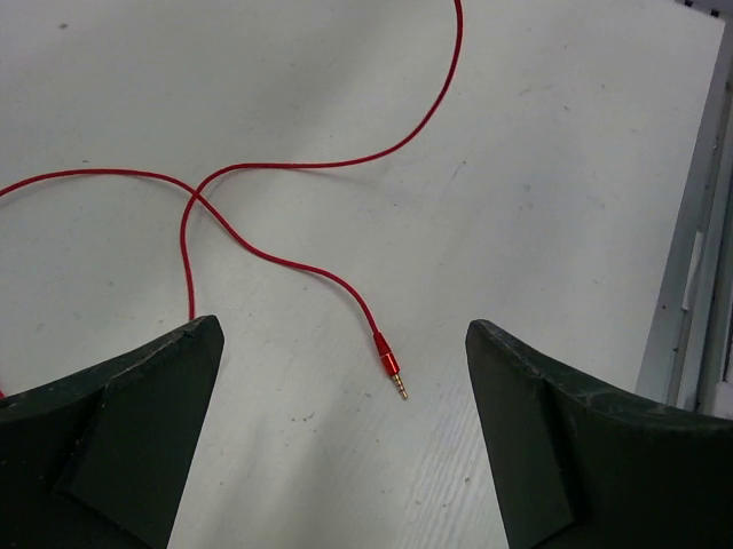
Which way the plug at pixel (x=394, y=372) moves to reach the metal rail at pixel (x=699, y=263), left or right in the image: right.
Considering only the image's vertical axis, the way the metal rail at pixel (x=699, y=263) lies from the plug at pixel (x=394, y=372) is up.
